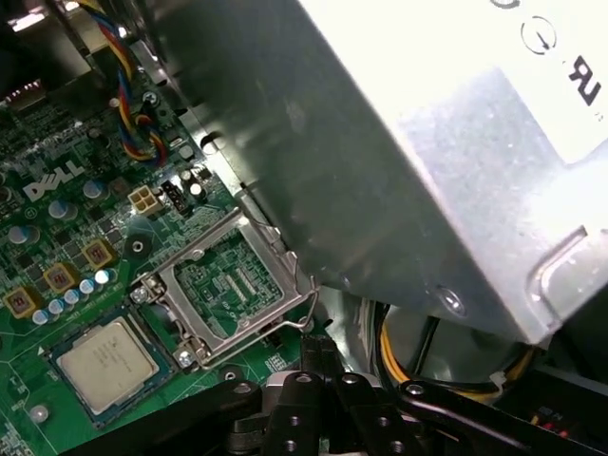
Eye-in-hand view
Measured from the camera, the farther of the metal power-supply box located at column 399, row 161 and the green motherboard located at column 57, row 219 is the green motherboard.
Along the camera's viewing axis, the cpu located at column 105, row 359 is 164mm out.
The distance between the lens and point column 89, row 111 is 175mm.
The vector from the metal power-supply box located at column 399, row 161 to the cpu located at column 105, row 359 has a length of 165mm.
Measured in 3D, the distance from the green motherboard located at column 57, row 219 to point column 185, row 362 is 88mm.
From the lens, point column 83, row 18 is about 151mm away.
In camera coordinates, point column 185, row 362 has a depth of 174mm.
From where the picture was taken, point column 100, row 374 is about 163mm away.
